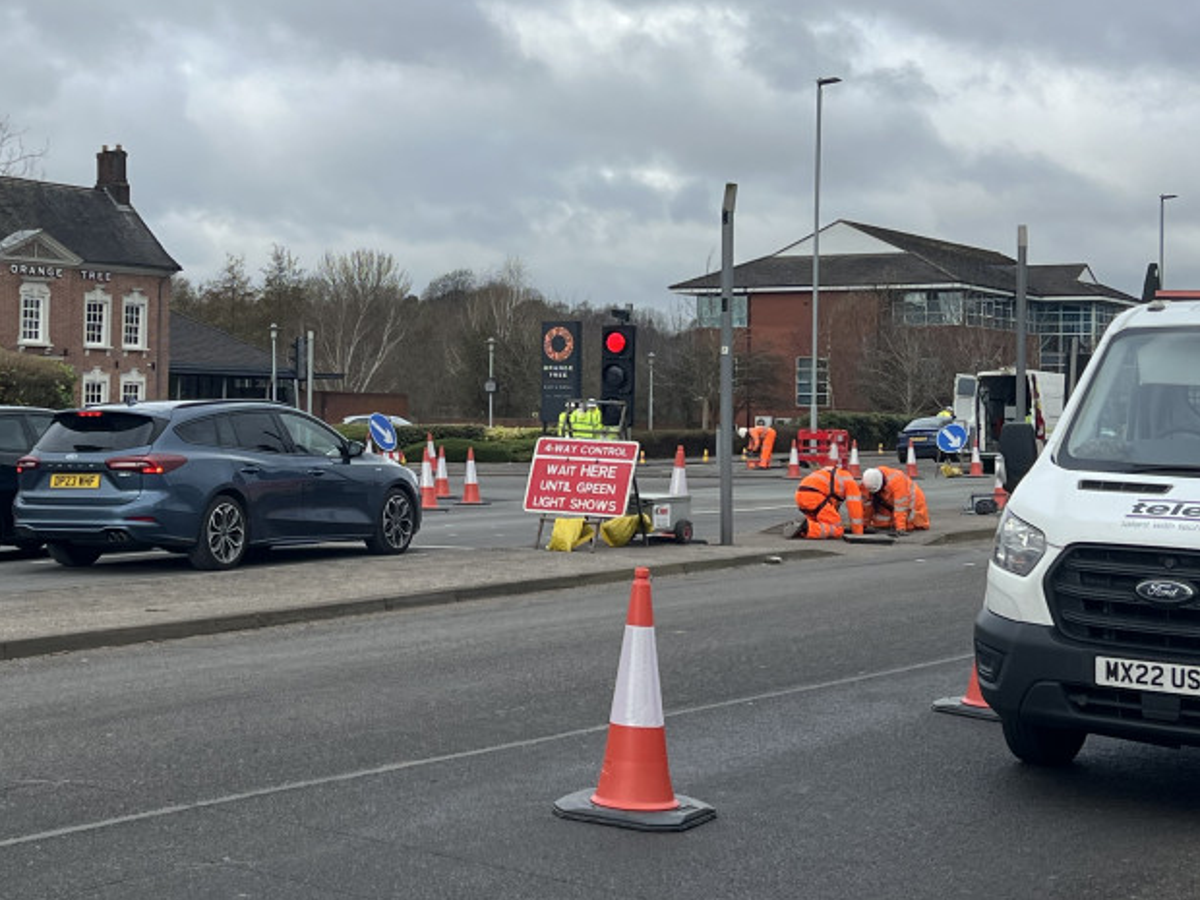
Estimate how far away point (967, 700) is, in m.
9.578
